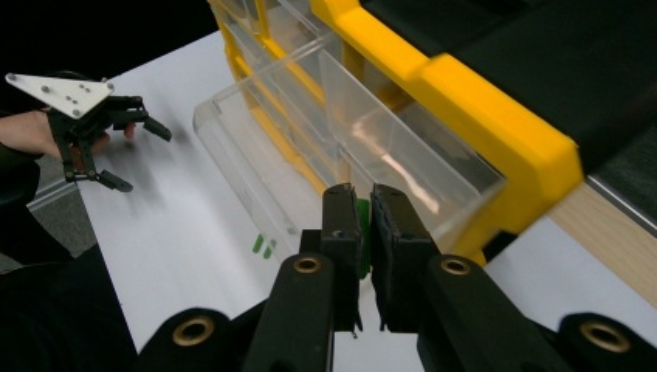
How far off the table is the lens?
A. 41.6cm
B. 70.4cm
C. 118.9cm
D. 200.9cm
A
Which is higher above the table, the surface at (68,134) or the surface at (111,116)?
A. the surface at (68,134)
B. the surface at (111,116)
A
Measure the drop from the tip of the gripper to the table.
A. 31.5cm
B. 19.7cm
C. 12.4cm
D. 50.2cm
A
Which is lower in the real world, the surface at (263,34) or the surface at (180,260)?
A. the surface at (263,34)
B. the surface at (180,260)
B
